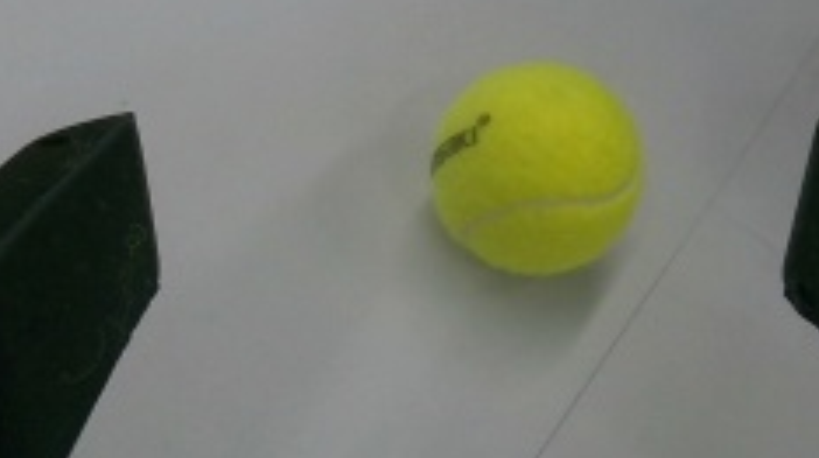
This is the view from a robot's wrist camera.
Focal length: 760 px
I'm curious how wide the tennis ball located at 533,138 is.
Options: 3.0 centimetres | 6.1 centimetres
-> 6.1 centimetres
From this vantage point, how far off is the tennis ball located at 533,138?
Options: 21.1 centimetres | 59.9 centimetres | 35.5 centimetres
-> 21.1 centimetres
